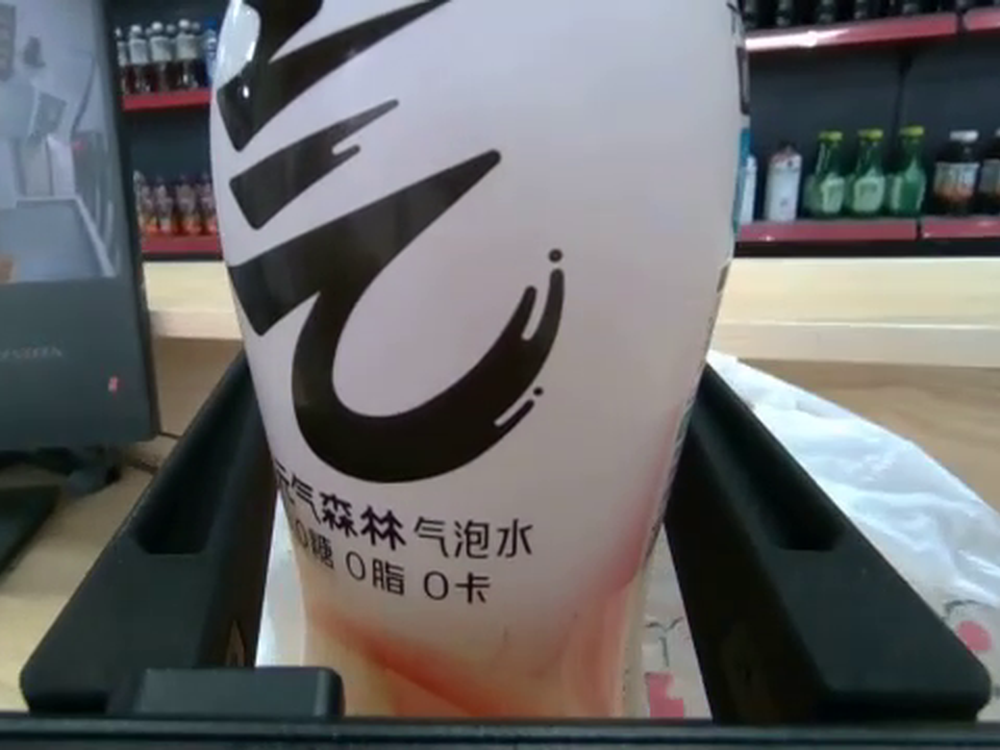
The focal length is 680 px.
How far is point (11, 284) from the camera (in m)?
0.417
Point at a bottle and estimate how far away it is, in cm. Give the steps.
Pixel: (955, 163)
Opposite edges: (951, 215), (960, 133)
Apparent size = sqrt((960 - 951)^2 + (215 - 133)^2) = 82 px
Real size: about 18.7 cm
Distance from the camera = focal length * real size / apparent size = 680 * 18.7 / 82 = 155.1 cm
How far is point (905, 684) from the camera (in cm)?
6.5
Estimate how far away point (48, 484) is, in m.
0.575
